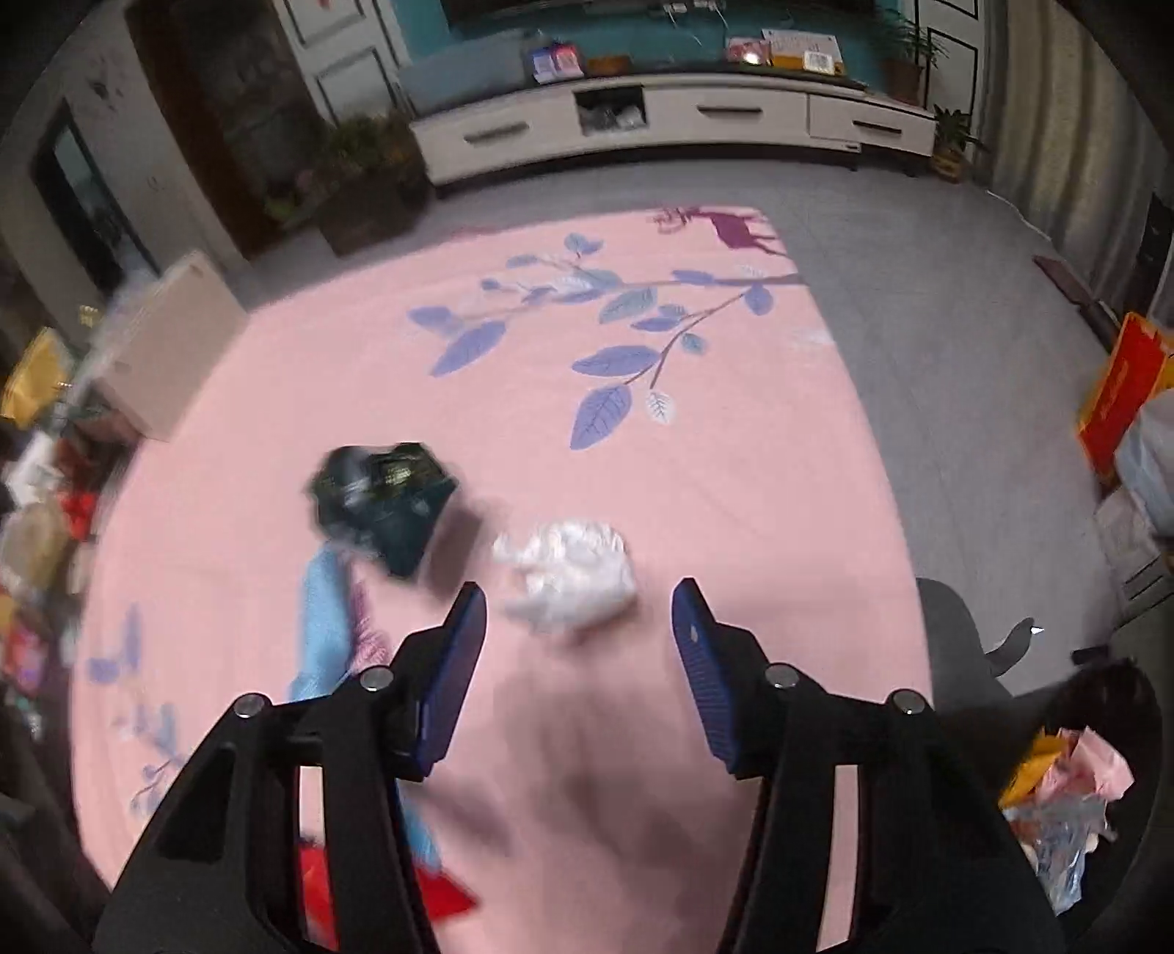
The white wad at <569, 573>: how wide?
a. 8.0 cm b. 3.9 cm
Answer: b
Which of the white drawer cabinet at <661, 118> or the black bag at <382, 500> is the shorter distance from the camera?
a. the white drawer cabinet b. the black bag
Answer: b
